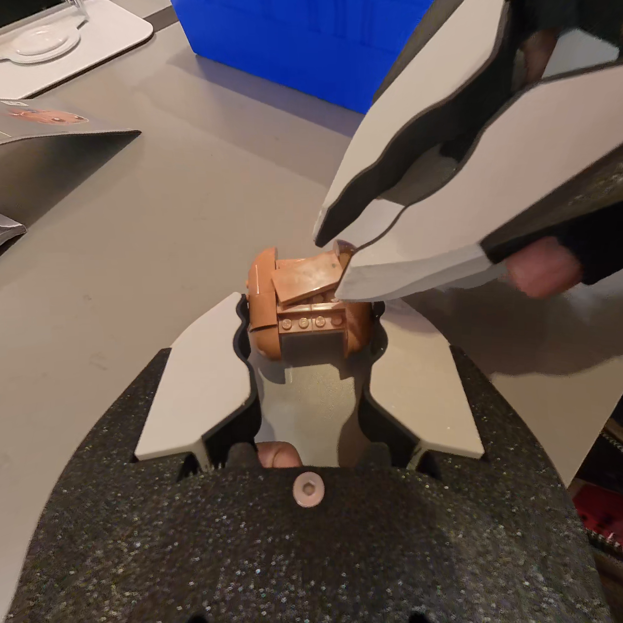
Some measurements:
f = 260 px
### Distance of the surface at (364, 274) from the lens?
0.094 metres.

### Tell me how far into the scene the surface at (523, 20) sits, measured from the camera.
0.076 metres.

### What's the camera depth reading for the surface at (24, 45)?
0.307 metres.

